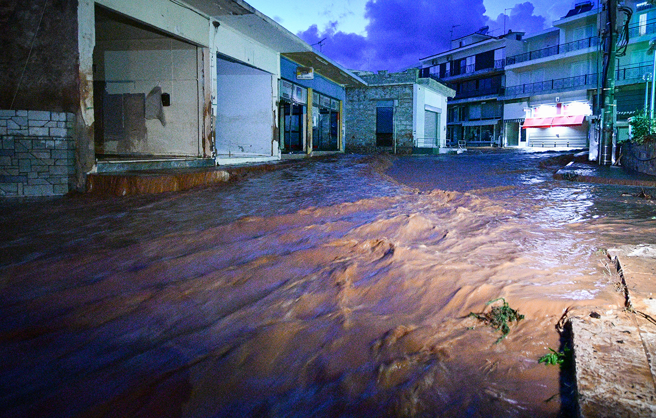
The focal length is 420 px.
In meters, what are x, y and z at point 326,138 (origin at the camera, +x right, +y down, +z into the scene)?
(-0.09, -3.72, 22.11)

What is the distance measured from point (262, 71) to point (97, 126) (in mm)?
5578

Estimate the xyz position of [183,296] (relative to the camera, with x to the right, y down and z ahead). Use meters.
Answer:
(-1.03, 0.62, 3.01)

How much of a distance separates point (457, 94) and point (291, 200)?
4825 centimetres

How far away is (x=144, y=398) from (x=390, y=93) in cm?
2746

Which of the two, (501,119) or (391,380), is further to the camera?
(501,119)

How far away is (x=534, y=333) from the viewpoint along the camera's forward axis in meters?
2.44

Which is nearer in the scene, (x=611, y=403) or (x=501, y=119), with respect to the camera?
(x=611, y=403)

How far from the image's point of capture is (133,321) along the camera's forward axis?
104 inches

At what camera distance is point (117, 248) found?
13.6 feet

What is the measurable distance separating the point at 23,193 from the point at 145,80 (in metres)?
5.71

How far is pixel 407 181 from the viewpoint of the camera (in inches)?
424

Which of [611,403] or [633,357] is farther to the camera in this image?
[633,357]

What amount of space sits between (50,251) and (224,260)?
5.81 ft

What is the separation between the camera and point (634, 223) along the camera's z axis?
5.42 m

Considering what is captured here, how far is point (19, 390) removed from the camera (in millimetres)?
1975

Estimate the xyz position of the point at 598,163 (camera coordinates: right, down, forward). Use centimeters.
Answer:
(950, -159, 1478)

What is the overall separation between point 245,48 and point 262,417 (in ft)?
42.8

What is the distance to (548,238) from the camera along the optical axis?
14.8 feet

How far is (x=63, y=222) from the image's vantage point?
17.6 feet

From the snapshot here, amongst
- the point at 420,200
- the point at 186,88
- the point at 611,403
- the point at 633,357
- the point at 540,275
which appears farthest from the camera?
the point at 186,88

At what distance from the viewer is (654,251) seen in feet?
11.7

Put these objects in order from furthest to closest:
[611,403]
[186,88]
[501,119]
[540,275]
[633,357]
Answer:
[501,119] > [186,88] > [540,275] > [633,357] > [611,403]
